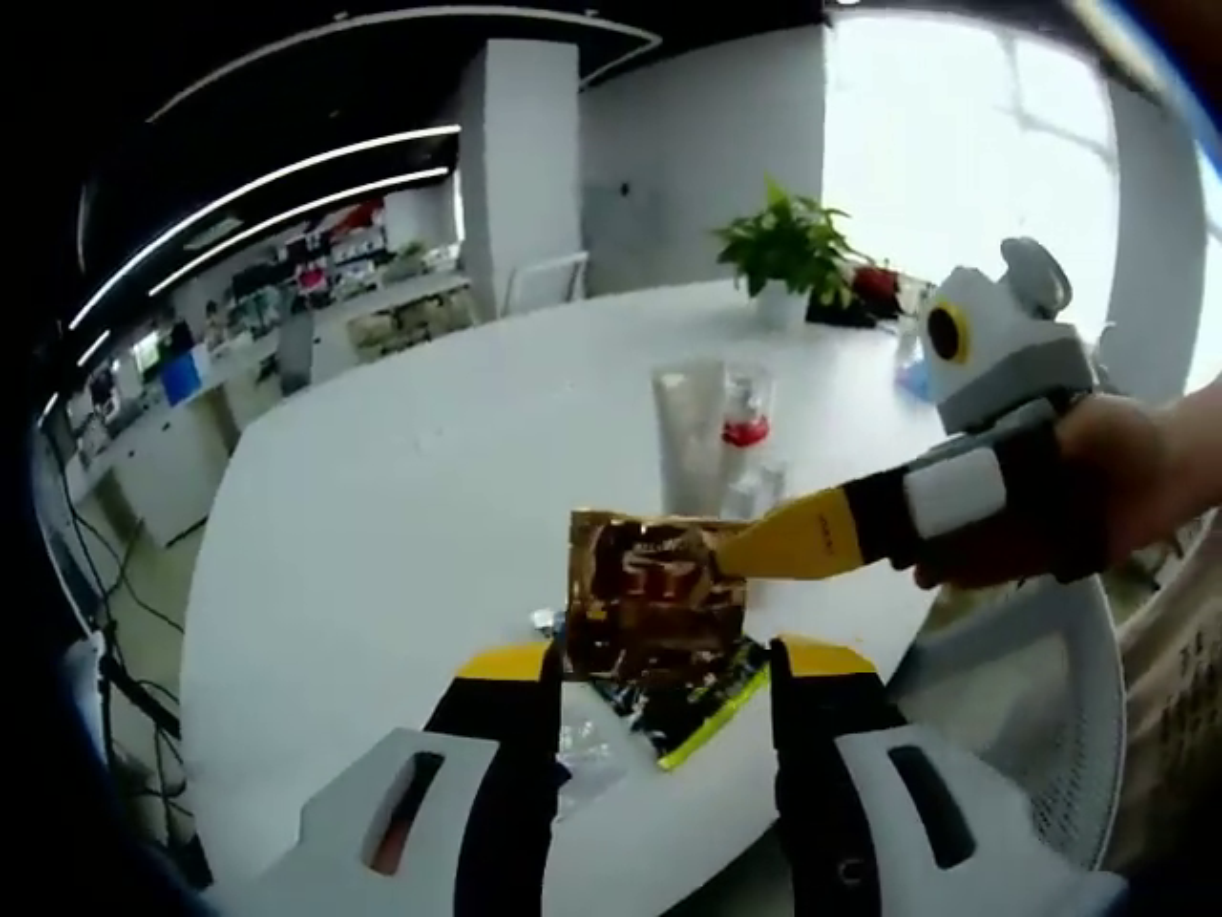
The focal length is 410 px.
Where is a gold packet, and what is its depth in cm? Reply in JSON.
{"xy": [646, 619], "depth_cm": 13.0}
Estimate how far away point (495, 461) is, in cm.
48.3
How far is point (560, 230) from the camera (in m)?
2.39
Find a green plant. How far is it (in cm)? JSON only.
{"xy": [791, 243], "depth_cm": 80.9}
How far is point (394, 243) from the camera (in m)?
3.83
